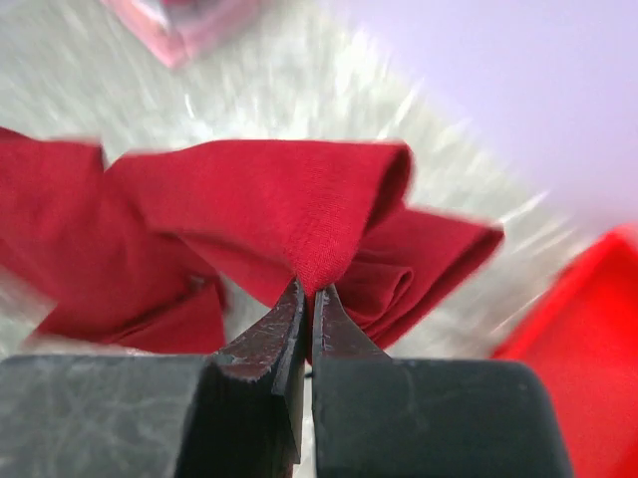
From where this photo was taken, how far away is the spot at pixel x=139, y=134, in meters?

Close to 0.53 meters.

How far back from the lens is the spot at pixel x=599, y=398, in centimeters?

Estimated at 49 centimeters.

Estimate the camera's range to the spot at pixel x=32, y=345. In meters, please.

0.45 meters or so.

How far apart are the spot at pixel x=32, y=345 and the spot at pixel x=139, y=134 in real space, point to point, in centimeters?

Somewhere around 29 centimeters.

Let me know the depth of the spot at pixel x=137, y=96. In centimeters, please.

Depth: 54 centimeters.

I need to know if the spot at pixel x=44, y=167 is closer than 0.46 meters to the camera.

Yes

